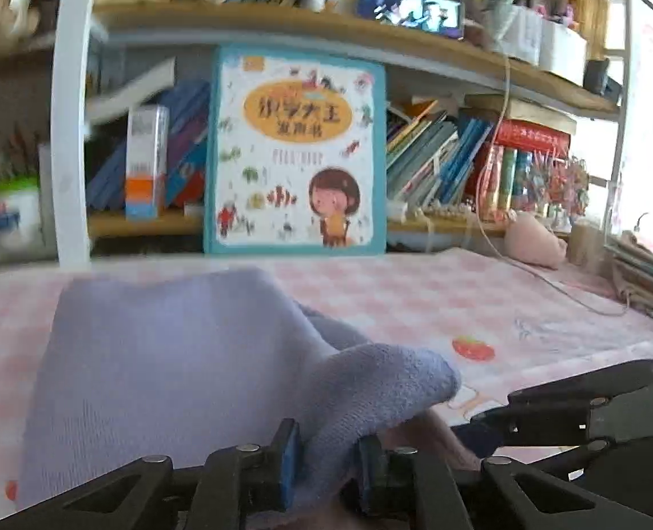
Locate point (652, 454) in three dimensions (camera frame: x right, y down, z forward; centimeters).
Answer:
(10.8, 5.7, 10.0)

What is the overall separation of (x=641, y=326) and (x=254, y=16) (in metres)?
0.63

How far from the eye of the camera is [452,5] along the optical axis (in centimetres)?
53.8

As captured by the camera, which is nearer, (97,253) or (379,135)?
(97,253)

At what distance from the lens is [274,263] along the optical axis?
1.668 ft

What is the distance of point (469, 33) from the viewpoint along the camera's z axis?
1.854 feet

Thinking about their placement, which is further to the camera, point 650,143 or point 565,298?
point 650,143

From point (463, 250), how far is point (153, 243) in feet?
1.43

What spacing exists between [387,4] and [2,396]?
642 mm

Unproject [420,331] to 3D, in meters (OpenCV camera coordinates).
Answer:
(0.083, 0.058, 0.368)

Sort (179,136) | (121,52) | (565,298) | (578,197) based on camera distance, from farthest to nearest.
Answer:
(578,197) > (121,52) > (179,136) > (565,298)

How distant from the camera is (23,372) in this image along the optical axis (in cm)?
24.6

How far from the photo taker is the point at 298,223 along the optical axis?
549mm

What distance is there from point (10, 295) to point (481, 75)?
2.555 ft

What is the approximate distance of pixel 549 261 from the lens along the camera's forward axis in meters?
0.63

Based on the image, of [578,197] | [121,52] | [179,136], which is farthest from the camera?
[578,197]

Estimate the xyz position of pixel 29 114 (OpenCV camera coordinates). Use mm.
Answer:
(-541, -301, 616)

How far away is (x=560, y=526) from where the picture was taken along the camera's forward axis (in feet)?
0.18

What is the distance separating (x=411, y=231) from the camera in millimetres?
627

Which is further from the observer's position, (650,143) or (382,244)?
(650,143)

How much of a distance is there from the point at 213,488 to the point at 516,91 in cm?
81.7

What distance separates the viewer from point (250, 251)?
1.740ft

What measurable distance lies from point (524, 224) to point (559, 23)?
376mm
